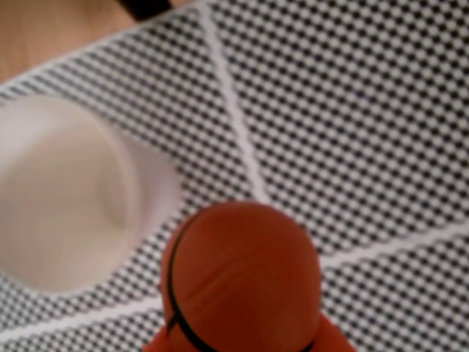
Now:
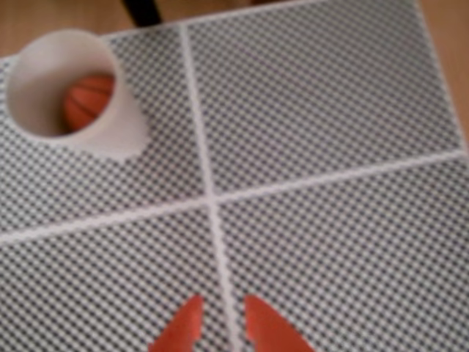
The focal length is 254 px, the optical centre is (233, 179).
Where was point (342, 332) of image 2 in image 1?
out of view
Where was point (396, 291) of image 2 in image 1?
out of view
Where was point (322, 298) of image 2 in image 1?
out of view
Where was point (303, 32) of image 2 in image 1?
out of view
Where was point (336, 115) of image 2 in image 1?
out of view
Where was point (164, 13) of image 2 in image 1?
out of view
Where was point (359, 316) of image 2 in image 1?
out of view
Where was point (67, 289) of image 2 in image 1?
out of view
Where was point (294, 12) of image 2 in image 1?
out of view
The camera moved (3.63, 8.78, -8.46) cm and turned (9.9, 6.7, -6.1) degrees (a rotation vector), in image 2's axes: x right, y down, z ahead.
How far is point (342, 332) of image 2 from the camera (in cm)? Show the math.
Same point in image 1: out of view, so can't triangulate
Estimated depth ~ 25.1 cm
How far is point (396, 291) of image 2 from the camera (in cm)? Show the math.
Same point in image 1: out of view, so can't triangulate
Estimated depth ~ 26.0 cm
